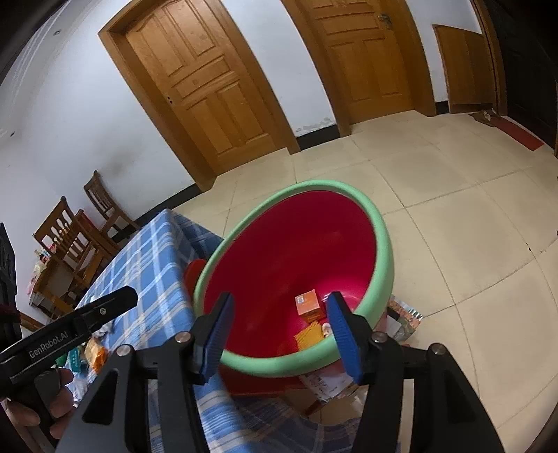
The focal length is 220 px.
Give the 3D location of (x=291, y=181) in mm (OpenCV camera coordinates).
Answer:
(78, -399, 1373)

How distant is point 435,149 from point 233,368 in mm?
1519

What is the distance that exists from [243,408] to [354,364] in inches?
8.67

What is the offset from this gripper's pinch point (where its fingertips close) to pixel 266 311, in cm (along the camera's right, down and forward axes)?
(-2.5, 9.3, 25.5)

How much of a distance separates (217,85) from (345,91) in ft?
3.502

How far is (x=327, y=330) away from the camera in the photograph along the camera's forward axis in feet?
1.172

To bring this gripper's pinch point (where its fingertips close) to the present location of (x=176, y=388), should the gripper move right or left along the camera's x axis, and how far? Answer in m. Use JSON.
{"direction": "left", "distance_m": 0.034}

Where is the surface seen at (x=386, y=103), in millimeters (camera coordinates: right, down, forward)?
(965, -1254, 1458)

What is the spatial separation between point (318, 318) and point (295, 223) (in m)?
0.194

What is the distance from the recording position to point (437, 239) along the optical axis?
2.220 feet

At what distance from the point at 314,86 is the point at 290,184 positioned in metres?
0.787

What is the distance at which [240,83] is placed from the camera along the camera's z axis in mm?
1366

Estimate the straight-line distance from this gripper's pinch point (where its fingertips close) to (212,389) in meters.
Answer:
0.097

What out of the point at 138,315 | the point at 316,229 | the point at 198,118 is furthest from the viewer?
the point at 198,118

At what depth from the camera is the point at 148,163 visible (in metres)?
1.629

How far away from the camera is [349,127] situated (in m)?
1.487

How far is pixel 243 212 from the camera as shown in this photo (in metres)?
1.369

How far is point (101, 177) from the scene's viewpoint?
1.628 meters

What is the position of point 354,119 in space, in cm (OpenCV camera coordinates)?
(66.8, -109.2, 159.8)

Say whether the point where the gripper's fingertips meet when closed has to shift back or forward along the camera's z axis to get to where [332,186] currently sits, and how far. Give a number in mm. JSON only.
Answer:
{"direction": "forward", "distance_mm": 119}

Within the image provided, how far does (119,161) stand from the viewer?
1.550 metres

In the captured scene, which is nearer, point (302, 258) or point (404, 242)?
point (302, 258)

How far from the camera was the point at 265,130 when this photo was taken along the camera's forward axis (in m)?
1.694

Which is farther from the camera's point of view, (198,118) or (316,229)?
(198,118)

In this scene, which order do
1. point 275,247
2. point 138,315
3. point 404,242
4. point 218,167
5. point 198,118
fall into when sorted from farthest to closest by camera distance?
point 218,167 > point 198,118 > point 404,242 > point 275,247 > point 138,315

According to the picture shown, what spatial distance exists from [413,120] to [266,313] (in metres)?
1.892

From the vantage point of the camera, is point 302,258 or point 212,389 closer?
point 212,389
